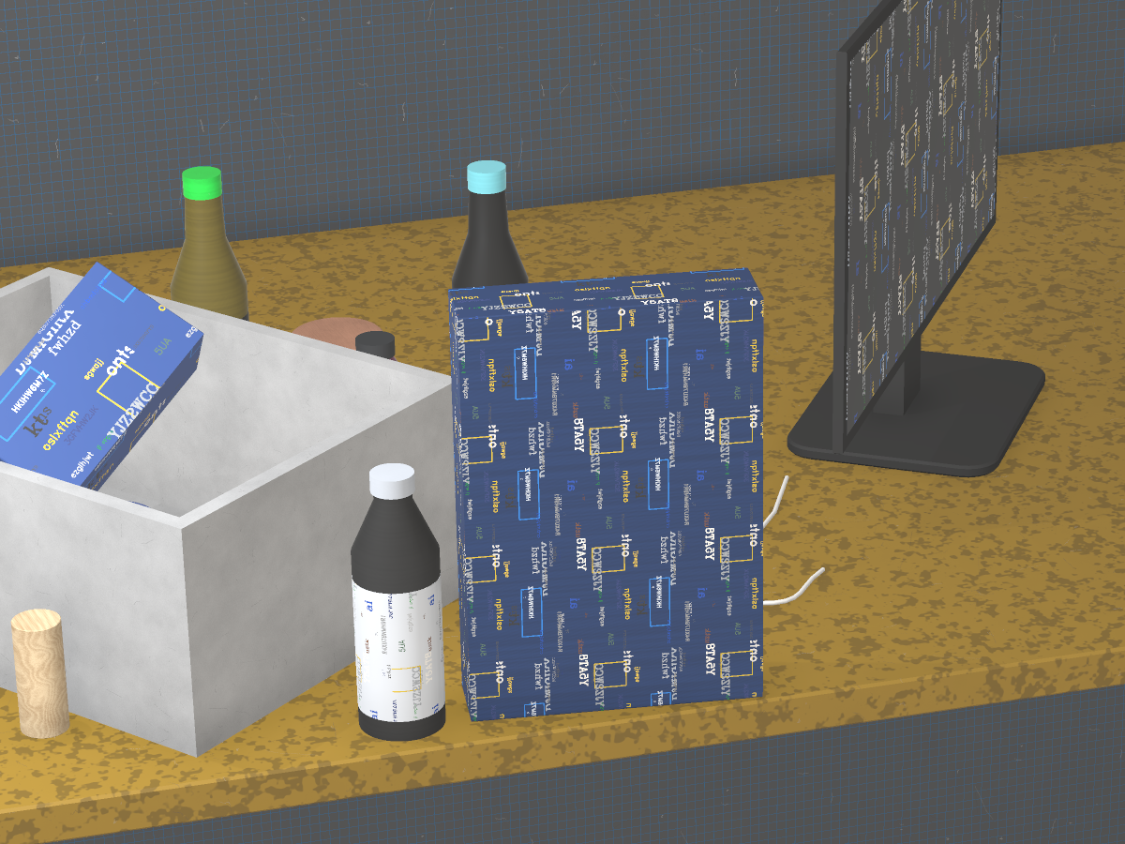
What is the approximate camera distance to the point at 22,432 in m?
2.65

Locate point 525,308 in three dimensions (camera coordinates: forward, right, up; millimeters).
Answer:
(2445, -24, 74)

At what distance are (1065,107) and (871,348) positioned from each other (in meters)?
0.84

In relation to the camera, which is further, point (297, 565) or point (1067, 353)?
point (1067, 353)

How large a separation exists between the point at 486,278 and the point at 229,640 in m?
0.49

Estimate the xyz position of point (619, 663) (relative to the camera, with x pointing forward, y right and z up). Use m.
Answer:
(2.550, 0.039, -0.165)

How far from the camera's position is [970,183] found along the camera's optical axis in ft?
10.11

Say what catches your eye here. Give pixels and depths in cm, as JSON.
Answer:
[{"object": "bottle", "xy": [397, 613], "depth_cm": 249.0}, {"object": "box", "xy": [94, 381], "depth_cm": 268.0}]

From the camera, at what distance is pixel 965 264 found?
122.04 inches

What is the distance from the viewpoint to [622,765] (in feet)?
12.23

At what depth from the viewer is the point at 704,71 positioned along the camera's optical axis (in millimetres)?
3460

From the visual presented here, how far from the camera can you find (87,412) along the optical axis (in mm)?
2668

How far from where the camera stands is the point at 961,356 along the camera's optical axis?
3.10 m

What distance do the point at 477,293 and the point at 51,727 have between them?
41.8cm

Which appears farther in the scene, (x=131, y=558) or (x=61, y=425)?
(x=61, y=425)

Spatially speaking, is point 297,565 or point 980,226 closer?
point 297,565

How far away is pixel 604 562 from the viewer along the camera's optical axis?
8.259ft

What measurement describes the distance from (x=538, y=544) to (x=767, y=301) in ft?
2.58
